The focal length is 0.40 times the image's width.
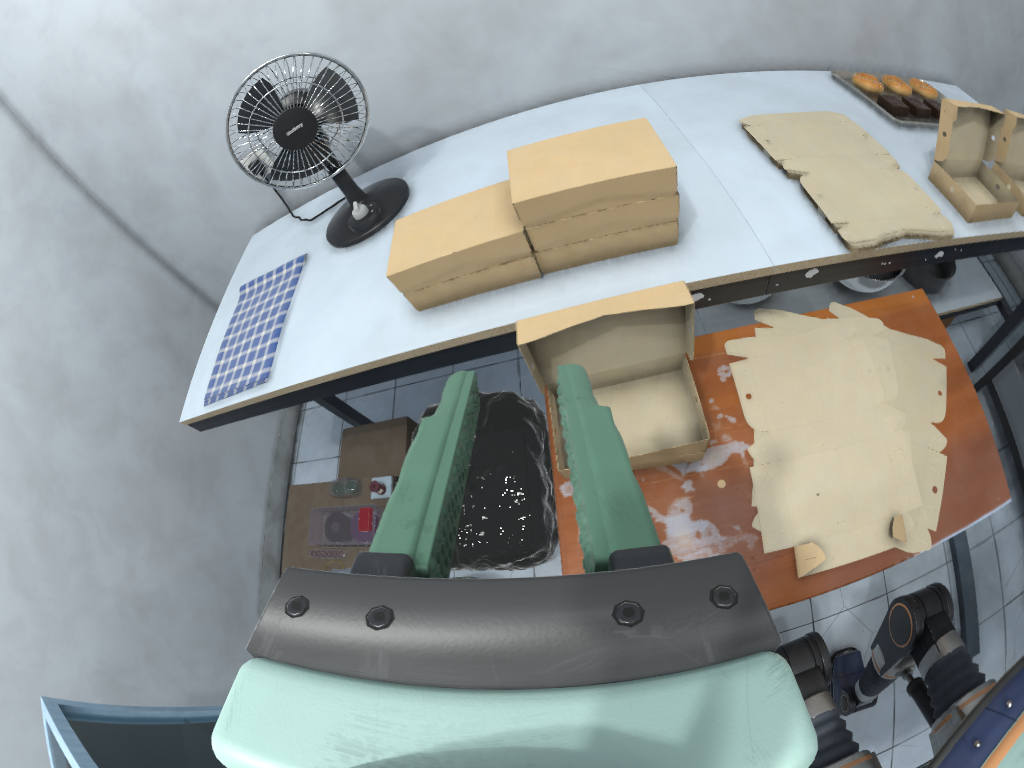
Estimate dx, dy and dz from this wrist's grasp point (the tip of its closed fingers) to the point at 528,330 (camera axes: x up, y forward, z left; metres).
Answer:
(0.057, 0.262, -0.015)

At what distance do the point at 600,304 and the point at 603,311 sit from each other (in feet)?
0.038

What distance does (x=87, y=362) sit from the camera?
0.744 metres

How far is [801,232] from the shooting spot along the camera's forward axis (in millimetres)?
435

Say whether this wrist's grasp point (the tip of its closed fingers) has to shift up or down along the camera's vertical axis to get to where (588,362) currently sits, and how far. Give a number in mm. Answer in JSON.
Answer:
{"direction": "up", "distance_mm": 28}

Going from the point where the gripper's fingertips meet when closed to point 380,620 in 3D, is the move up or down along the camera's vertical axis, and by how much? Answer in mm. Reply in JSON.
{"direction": "down", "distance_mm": 35}

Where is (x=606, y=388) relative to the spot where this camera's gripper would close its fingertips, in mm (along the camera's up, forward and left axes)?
(-5, 383, -127)

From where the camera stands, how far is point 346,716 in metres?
0.037

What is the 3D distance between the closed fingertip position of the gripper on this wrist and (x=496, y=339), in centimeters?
38.7

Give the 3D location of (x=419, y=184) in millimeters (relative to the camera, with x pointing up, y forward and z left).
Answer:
(418, 775, 194)

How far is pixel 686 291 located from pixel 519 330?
0.597ft

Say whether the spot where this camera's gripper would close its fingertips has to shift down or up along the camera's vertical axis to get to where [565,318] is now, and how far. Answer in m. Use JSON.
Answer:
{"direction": "up", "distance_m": 0.069}

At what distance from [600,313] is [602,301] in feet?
0.059

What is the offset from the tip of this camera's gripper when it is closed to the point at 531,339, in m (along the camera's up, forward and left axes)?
(0.047, 0.252, -0.018)

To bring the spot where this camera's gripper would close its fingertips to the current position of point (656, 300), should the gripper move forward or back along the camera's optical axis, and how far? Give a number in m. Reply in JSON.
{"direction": "forward", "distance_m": 0.227}

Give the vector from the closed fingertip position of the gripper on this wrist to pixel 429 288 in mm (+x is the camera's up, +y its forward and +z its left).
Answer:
(130, 369, 114)

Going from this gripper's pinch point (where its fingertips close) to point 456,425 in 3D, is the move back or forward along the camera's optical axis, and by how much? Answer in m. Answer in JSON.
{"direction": "back", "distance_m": 0.042}

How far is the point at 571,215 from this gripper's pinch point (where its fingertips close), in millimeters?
348

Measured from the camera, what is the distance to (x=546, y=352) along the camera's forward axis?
48.6 cm

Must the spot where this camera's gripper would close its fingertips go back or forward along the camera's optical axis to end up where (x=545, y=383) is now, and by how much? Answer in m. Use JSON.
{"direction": "forward", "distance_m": 0.364}
